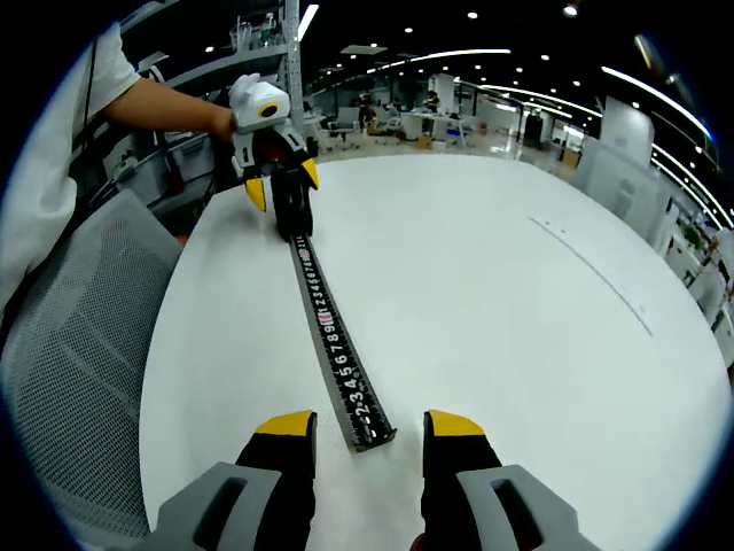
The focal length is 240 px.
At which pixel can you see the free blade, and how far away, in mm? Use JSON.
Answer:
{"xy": [334, 338], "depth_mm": 179}

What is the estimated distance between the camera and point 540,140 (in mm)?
3741

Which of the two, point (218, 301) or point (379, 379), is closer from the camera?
point (379, 379)

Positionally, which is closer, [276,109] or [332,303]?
[332,303]

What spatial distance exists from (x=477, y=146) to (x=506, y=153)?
0.607 m

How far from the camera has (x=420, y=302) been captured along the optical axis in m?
0.208

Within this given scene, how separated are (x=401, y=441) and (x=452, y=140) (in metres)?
5.158

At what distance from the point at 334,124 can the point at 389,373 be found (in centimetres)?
539.6

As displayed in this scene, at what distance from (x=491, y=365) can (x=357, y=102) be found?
591.2 centimetres

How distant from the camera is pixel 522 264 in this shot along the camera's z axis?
0.242 meters

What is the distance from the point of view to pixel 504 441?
0.119m

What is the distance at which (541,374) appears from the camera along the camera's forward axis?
14.9 cm

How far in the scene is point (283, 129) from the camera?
0.295 m

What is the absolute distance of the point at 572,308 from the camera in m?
0.192

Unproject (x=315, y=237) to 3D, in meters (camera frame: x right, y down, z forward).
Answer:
(-0.071, -0.070, 0.308)

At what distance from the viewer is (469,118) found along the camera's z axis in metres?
4.091

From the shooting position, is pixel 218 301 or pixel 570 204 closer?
pixel 218 301

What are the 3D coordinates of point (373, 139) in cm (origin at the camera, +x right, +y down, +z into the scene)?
(6.7, -304.3, 421.3)
